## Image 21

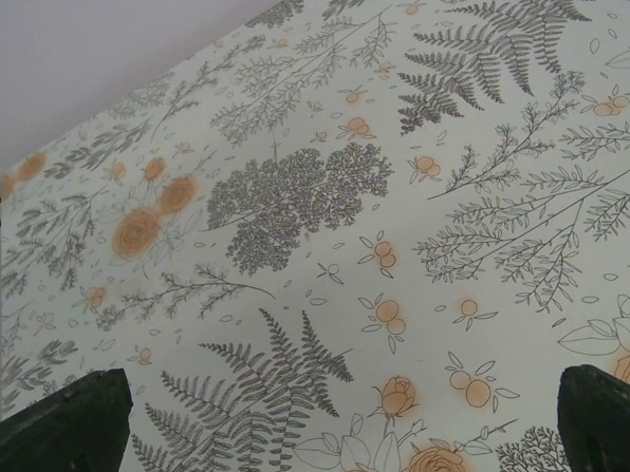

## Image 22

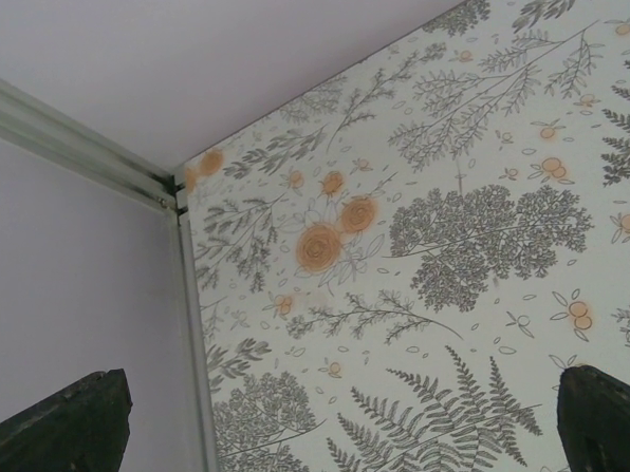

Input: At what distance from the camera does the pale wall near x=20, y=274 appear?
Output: About 330 mm.
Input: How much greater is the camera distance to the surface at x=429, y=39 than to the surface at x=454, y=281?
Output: 69 mm behind.
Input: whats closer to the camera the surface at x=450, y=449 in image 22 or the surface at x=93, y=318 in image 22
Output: I'd say the surface at x=450, y=449 in image 22.
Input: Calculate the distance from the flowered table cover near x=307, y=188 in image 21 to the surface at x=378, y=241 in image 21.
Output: Estimated: 64 mm.
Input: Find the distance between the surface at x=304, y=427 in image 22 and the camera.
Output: Estimated at 323 mm.
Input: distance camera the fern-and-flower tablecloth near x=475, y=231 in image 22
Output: It's about 307 mm away.
